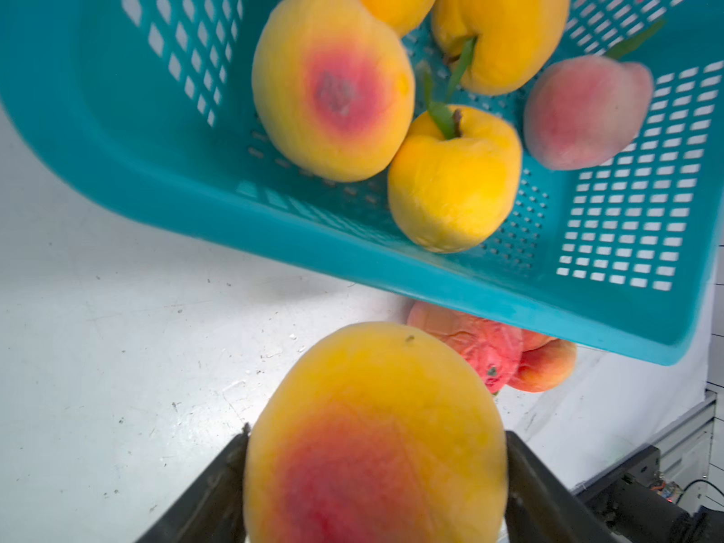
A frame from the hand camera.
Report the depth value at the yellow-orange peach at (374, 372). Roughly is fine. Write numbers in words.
Three inches.
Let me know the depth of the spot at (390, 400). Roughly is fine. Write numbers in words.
Three inches.
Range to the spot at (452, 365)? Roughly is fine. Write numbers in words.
Three inches.
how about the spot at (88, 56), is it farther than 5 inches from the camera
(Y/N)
N.
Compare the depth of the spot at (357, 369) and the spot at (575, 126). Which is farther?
The spot at (575, 126).
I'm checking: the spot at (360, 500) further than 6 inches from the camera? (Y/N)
N.
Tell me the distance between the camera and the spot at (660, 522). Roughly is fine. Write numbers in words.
Thirteen inches.
